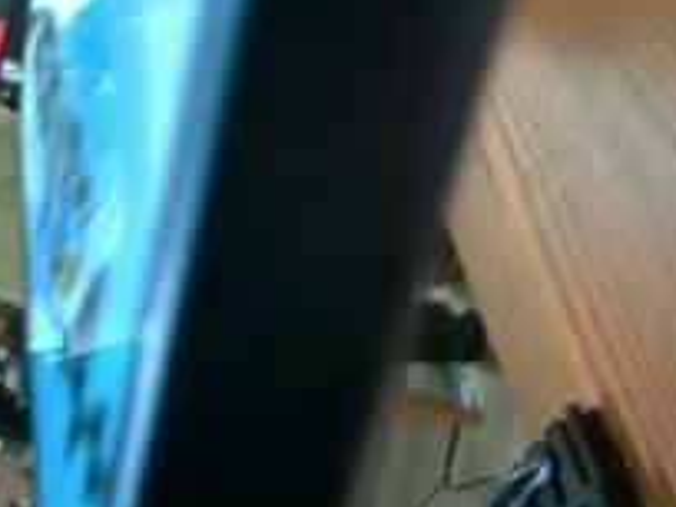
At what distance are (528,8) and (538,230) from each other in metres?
0.164

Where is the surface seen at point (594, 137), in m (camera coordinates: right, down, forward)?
(0.145, -0.068, 0.650)

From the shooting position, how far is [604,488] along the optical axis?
0.555m

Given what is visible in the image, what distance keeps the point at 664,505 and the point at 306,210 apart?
55.0 centimetres

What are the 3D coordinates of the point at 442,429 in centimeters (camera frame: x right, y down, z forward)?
(21.9, 38.5, 248.2)

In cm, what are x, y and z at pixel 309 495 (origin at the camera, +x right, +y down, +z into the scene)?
(-0.1, 0.8, 3.5)

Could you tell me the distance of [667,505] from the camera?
545 millimetres

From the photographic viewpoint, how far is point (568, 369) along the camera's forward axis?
2.067ft

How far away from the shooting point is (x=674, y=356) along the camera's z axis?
0.559m

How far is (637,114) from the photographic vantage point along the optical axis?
62.1 cm

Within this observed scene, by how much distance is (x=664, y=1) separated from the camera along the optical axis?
619mm

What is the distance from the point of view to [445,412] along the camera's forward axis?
2458 mm

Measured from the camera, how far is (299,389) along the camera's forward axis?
3.4cm

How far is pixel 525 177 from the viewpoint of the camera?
0.705 meters
